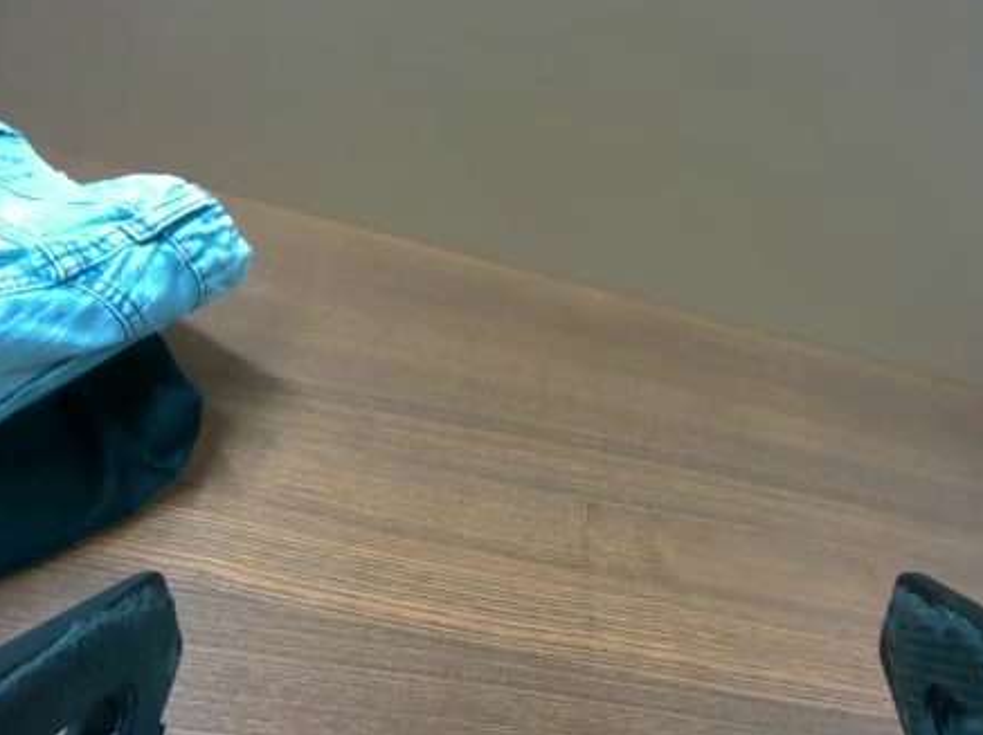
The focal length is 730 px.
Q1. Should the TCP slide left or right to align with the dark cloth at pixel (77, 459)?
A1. Left

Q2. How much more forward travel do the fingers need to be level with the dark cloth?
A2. 163 mm

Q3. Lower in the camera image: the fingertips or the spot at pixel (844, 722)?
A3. The spot at pixel (844, 722)

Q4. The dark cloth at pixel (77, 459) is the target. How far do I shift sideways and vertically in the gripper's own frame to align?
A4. Left by 178 mm, down by 89 mm

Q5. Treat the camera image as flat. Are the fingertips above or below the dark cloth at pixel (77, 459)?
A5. Below

